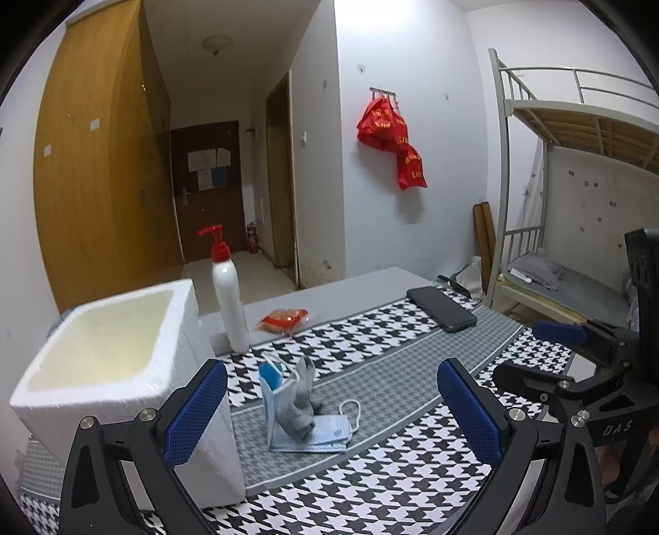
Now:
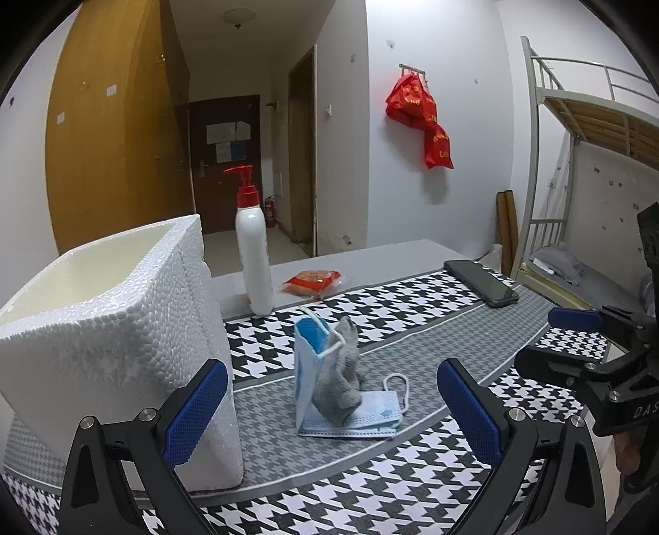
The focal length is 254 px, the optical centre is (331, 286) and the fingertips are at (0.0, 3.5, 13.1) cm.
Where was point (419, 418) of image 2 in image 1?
[368, 436]
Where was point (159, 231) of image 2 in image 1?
[160, 299]
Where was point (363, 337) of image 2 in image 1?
[325, 368]
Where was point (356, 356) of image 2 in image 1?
[306, 389]
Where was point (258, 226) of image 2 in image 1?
[230, 279]
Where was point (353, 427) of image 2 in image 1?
[311, 444]
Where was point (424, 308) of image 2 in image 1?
[382, 339]
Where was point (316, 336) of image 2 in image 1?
[272, 376]
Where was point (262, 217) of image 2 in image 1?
[233, 269]
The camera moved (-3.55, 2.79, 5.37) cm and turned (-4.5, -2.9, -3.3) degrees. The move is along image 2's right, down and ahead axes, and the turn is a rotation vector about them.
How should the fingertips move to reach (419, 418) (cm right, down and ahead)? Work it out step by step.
In image 1: (368, 436)
Lens distortion: too large to triangulate
Depth ≈ 19.8 cm
Right of the camera ≈ 7.9 cm
Down from the camera ≈ 11.9 cm
Offset = (right, down, depth) - fingertips = (7.9, 11.9, 19.8) - (0.0, 3.5, 13.1) = (7.9, 8.4, 6.7) cm
Between the fingers? no
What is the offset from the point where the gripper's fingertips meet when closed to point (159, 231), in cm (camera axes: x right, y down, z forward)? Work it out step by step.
In image 1: (160, 299)
Lens distortion: too large to triangulate
Depth ≈ 17.3 cm
Right of the camera ≈ -14.4 cm
Down from the camera ≈ -4.6 cm
Offset = (right, down, depth) - fingertips = (-14.4, -4.6, 17.3) - (0.0, 3.5, 13.1) = (-14.4, -8.1, 4.2) cm
Between the fingers? no
